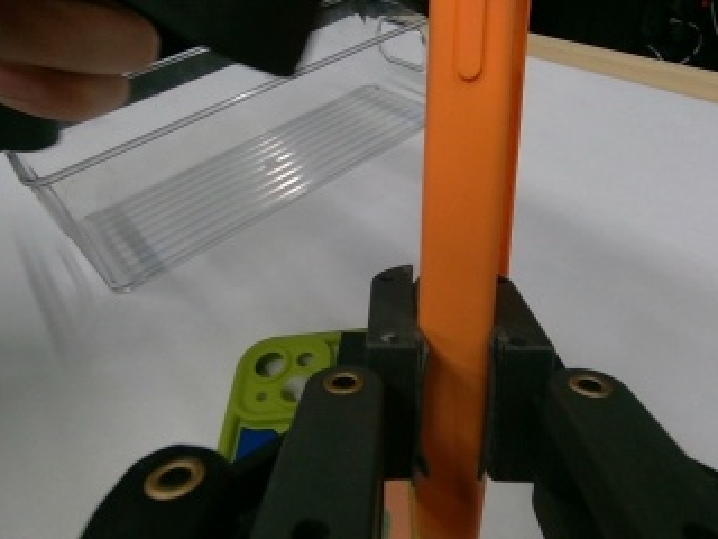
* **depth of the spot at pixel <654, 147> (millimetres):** 289
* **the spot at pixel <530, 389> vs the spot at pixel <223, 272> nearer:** spot at pixel <530, 389>
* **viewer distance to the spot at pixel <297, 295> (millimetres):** 248
